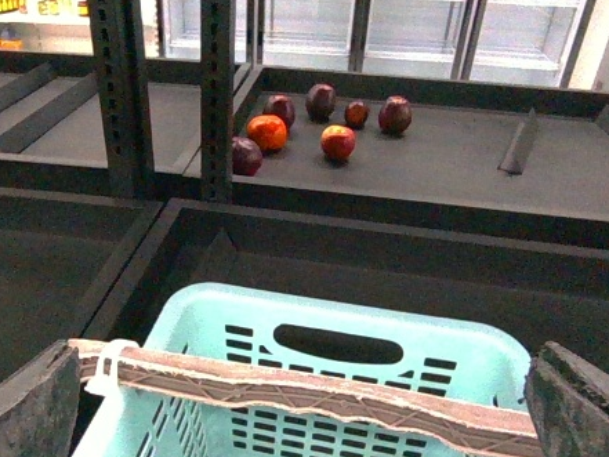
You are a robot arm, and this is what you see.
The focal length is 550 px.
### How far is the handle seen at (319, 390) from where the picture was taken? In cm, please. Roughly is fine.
23 centimetres.

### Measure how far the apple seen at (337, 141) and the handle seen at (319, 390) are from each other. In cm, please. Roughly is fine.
99 centimetres.

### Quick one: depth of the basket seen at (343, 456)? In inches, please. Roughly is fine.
20 inches.

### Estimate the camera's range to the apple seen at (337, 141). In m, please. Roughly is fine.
1.17 metres.

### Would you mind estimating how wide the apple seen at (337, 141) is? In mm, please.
73 millimetres.

